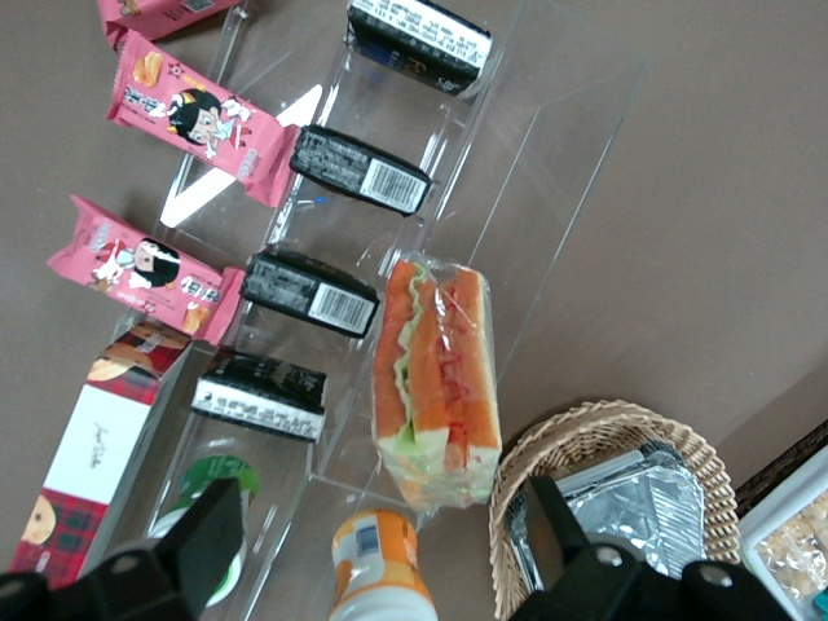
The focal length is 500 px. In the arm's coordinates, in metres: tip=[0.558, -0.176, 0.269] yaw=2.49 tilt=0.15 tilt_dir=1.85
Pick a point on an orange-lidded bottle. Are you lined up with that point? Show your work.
Orange-lidded bottle: pixel (379, 559)
Going straight down, the gripper lands at: (384, 440)
Error right in the picture ≈ -0.003 m
Error up in the picture ≈ -0.095 m
Picture right, in the arm's axes = (cos(yaw), sin(yaw)) = (cos(2.49), sin(2.49)) = (-0.795, 0.606)
Picture up, in the arm's axes = (-sin(yaw), cos(yaw)) = (-0.606, -0.795)
Move = error right * picture right + error up * picture up = -0.003 * (-0.795, 0.606) + (-0.095) * (-0.606, -0.795) = (0.060, 0.074) m
Target = tip + move = (0.558, -0.176) + (0.060, 0.074) = (0.618, -0.102) m
Length of the move = sqrt(0.060^2 + 0.074^2) = 0.095 m
Lined up (within 0.02 m)? 0.095 >= 0.02, so no
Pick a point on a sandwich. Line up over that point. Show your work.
Sandwich: pixel (436, 377)
Going straight down, the gripper lands at: (384, 440)
Error right in the picture ≈ 0.021 m
Error up in the picture ≈ 0.016 m
Picture right, in the arm's axes = (cos(yaw), sin(yaw)) = (cos(2.49), sin(2.49)) = (-0.795, 0.606)
Picture up, in the arm's axes = (-sin(yaw), cos(yaw)) = (-0.606, -0.795)
Move = error right * picture right + error up * picture up = 0.021 * (-0.795, 0.606) + 0.016 * (-0.606, -0.795) = (-0.026, 0.000) m
Target = tip + move = (0.558, -0.176) + (-0.026, 0.000) = (0.532, -0.176) m
Length of the move = sqrt((-0.026)^2 + 0.000^2) = 0.026 m
Lined up already (within 0.02 m)? 0.026 >= 0.02, so no
